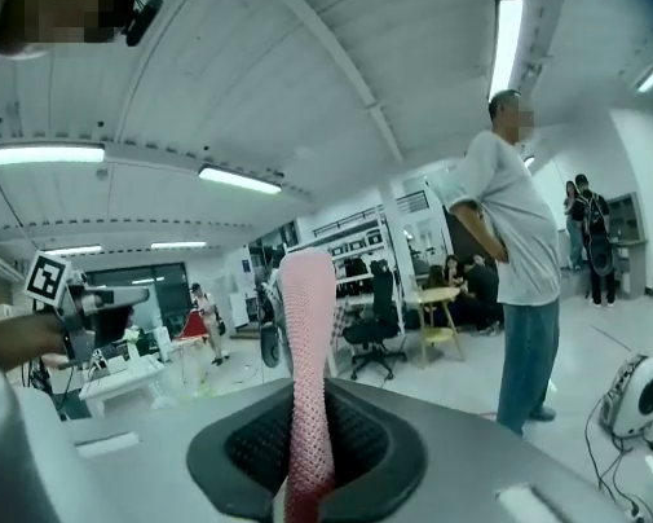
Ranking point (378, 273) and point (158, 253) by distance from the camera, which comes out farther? point (158, 253)
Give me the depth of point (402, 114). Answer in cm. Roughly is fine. 215cm
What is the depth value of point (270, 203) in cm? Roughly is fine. 386cm
